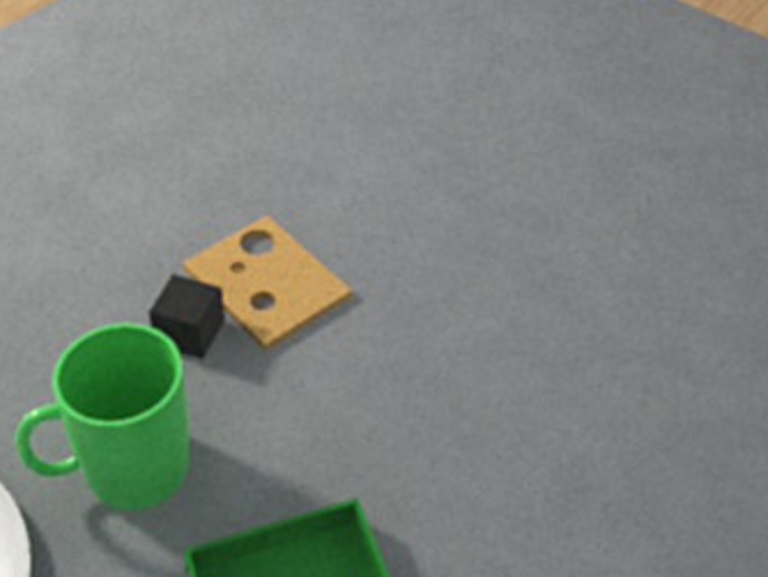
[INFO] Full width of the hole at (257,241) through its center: 3.3 cm
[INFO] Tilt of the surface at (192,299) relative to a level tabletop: 0 degrees
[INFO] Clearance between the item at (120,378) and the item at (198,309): 6.7 cm
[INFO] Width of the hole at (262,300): 2.3 cm
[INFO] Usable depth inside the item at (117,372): 11.5 cm
